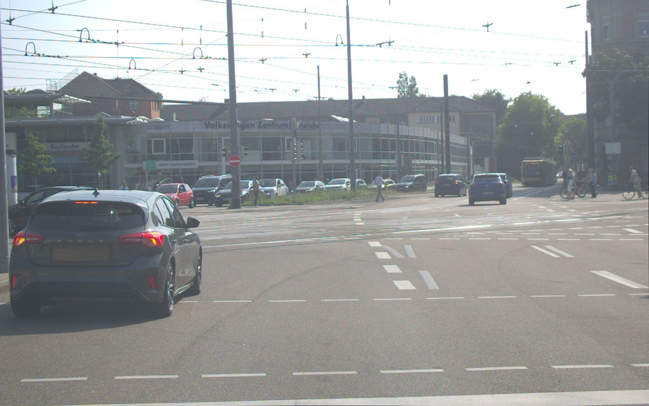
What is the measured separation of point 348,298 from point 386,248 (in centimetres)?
935

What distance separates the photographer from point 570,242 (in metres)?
26.4

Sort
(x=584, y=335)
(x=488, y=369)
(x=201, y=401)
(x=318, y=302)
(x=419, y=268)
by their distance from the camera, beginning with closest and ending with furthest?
(x=201, y=401) < (x=488, y=369) < (x=584, y=335) < (x=318, y=302) < (x=419, y=268)

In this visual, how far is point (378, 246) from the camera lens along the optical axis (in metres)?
25.1

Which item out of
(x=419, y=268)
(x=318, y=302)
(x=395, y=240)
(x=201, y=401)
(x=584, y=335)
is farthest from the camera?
(x=395, y=240)

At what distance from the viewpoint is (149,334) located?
457 inches

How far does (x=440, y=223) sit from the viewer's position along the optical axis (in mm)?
34572

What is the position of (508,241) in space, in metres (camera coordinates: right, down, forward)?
(4.26, 0.97, 26.48)

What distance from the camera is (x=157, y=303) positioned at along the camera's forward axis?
12233 mm

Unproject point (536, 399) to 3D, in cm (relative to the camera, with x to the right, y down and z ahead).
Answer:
(152, 142, 822)

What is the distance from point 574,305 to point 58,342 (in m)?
6.59

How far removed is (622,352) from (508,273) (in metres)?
8.76

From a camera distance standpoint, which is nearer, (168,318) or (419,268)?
(168,318)

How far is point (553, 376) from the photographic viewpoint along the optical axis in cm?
909

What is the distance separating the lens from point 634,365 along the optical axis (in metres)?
9.71

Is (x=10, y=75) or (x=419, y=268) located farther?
(x=419, y=268)

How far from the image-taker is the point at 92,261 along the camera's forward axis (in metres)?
12.1

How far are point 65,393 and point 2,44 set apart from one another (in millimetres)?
10611

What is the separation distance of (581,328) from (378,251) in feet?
38.7

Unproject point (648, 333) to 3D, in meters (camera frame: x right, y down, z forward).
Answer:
(3.31, 1.36, 11.76)

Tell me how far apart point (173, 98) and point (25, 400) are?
173 ft

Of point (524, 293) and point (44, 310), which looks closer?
point (44, 310)

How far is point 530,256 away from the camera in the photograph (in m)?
22.7
